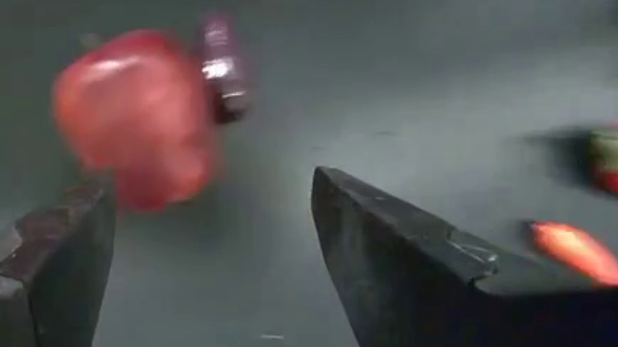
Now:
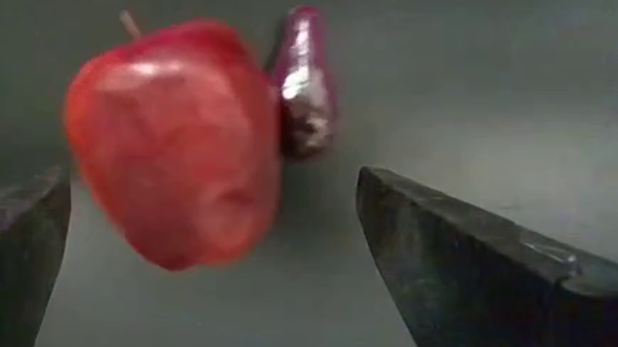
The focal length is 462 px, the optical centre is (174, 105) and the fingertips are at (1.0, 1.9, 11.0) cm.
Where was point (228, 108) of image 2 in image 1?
[174, 83]
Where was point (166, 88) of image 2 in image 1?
[131, 74]
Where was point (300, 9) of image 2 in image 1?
[210, 16]
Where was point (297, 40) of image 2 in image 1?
[214, 37]
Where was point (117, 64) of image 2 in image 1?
[92, 63]
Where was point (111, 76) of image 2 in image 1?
[90, 71]
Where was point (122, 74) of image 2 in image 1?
[98, 69]
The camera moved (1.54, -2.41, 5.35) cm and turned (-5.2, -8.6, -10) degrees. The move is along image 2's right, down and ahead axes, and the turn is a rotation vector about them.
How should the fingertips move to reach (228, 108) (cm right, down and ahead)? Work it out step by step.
Match in image 1: (174, 83)
Lens distortion: small
Without the rotation = (174, 83) rotated by (5.2, 8.6, 10) degrees = (251, 47)
Parallax in y = 47 − 108 = -61 px
Pixels from centre = 47 − 105 = -58 px
Depth = (focal length × move down − pixels from centre × move ahead) ÷ parallax = (462 × (-2.41) − (-58) × 5.35) ÷ (-61) = (-1113.42 − (-310.3)) ÷ (-61) = -803.12 ÷ (-61) = 13.2 cm
Right of the camera = (x − centre x) × depth ÷ focal length = (228 − 174) × 13.2 ÷ 462 = 1.5 cm
Down from the camera = (y − centre y) × depth ÷ focal length = (108 − 105) × 13.2 ÷ 462 = 0.1 cm
Offset = (right, down, depth) − fingertips = (1.5, 0.1, 13.2) − (1.0, 1.9, 11.0) = (0.5, -1.8, 2.2) cm
Between the fingers? no
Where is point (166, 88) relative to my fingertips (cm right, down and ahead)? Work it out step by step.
Match in image 1: (131, 74)
Lens distortion: small
Without the rotation = (131, 74) rotated by (5.2, 8.6, 10) degrees = (210, 31)
Parallax in y = 31 − 88 = -57 px
Pixels from centre = 31 − 105 = -74 px
Depth = (focal length × move down − pixels from centre × move ahead) ÷ parallax = (462 × (-2.41) − (-74) × 5.35) ÷ (-57) = (-1113.42 − (-395.9)) ÷ (-57) = -717.52 ÷ (-57) = 12.6 cm
Right of the camera = (x − centre x) × depth ÷ focal length = (166 − 174) × 12.6 ÷ 462 = -0.2 cm
Down from the camera = (y − centre y) × depth ÷ focal length = (88 − 105) × 12.6 ÷ 462 = -0.5 cm
Offset = (right, down, depth) − fingertips = (-0.2, -0.5, 12.6) − (1.0, 1.9, 11.0) = (-1.2, -2.4, 1.6) cm
Between the fingers? no
